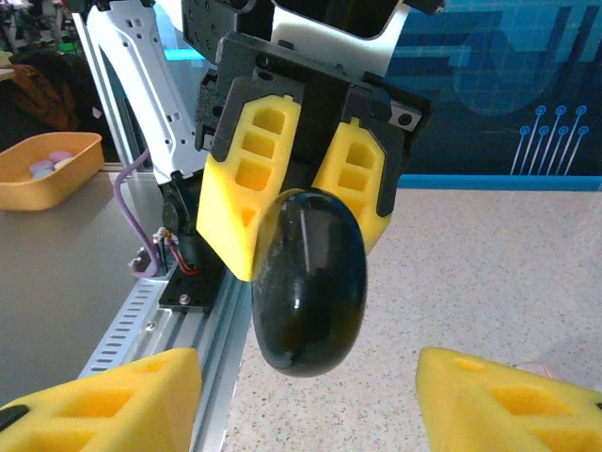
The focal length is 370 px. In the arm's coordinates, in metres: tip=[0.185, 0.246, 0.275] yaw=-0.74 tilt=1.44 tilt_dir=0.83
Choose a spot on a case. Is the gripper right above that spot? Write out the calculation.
Case: at (310, 283)
Where the gripper would land: (307, 366)
Gap right in the picture ≈ 0.000 m
Gap up in the picture ≈ 0.004 m
Picture right, in the arm's axes = (cos(yaw), sin(yaw)) = (cos(-0.74), sin(-0.74)) = (0.738, -0.674)
Picture up, in the arm's axes = (-sin(yaw), cos(yaw)) = (0.674, 0.738)
Move = gap right * picture right + gap up * picture up = 0.000 * (0.738, -0.674) + 0.004 * (0.674, 0.738) = (0.003, 0.003) m
New position = tip + move = (0.185, 0.246) + (0.003, 0.003) = (0.188, 0.249) m
Distance to move = sqrt(0.003^2 + 0.003^2) = 0.004 m
Lined up (within 0.02 m)? 0.004 < 0.02, so yes
